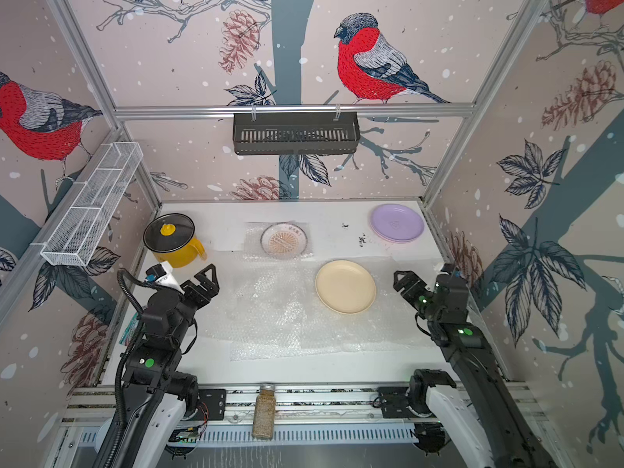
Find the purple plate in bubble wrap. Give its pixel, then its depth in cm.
(394, 223), 113.9 cm
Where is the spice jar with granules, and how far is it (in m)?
(263, 415), 0.691 m
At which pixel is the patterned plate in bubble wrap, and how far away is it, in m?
(278, 240), 1.090 m
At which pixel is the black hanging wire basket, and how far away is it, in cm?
(266, 136), 108.0 cm
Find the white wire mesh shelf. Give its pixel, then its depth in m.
(75, 238), 0.718 m
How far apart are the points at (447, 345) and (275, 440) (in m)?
0.473
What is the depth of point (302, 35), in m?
0.814
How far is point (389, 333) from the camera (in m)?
0.847
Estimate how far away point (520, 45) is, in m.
0.786
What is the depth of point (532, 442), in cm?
42.0
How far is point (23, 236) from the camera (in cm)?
65.7
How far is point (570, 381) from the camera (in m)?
0.652
